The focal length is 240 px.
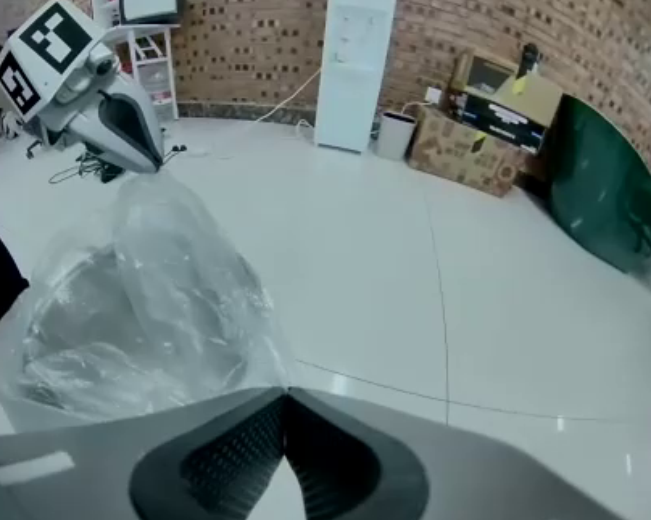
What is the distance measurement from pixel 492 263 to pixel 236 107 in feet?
6.171

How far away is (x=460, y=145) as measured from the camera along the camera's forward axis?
1.160 metres

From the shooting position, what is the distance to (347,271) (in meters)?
0.659

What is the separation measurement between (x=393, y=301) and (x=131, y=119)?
0.623 metres

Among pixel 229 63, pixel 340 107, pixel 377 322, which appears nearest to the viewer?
pixel 377 322

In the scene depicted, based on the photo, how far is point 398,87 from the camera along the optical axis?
136.5 cm

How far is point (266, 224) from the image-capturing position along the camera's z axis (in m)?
0.749

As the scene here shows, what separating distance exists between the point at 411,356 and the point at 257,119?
1.828 m

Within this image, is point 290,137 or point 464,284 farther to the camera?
point 290,137

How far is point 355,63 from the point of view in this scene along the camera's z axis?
1.001 metres

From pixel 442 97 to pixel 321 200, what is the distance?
1.186m

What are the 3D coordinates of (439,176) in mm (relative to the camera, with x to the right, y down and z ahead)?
(639, -464, 1291)

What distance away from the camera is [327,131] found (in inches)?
49.61

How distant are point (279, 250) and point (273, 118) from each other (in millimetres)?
1409

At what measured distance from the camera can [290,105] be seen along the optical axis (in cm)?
155.3

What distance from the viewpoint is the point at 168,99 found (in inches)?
56.65

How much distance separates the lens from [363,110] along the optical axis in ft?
3.771

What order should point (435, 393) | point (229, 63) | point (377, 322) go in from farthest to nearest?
point (229, 63) > point (377, 322) > point (435, 393)

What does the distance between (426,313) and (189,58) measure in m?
2.214

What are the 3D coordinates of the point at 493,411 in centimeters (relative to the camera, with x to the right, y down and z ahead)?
(37.9, 32.2, 43.6)

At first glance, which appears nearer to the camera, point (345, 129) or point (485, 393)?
point (485, 393)

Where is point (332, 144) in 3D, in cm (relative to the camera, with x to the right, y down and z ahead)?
(5.2, -65.0, 130.3)

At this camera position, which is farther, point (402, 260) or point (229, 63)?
point (229, 63)
